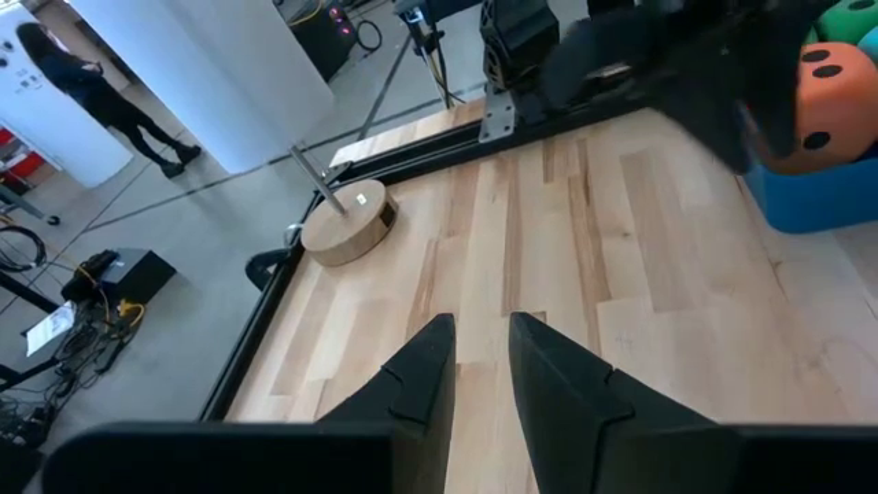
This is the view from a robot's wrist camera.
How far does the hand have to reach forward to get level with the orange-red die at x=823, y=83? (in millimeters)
roughly 258 millimeters
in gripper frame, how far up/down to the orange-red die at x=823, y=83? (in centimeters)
up: 6.1 centimeters
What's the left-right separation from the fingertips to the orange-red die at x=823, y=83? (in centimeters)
right: 27.5 centimeters
